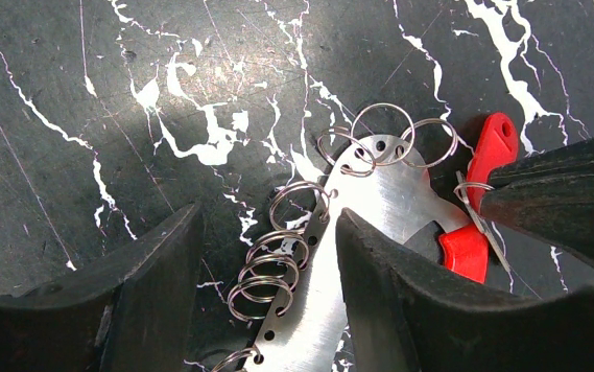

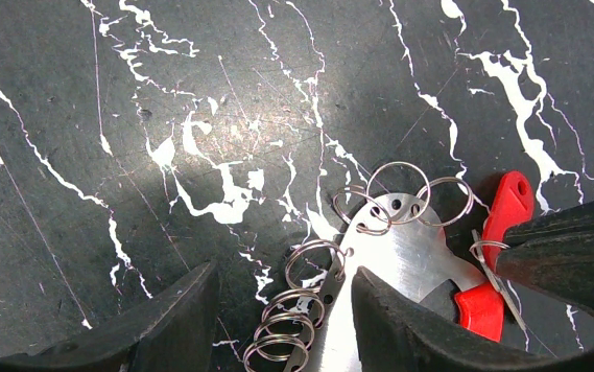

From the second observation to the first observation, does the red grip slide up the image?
yes
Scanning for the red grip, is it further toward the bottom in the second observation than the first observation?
yes
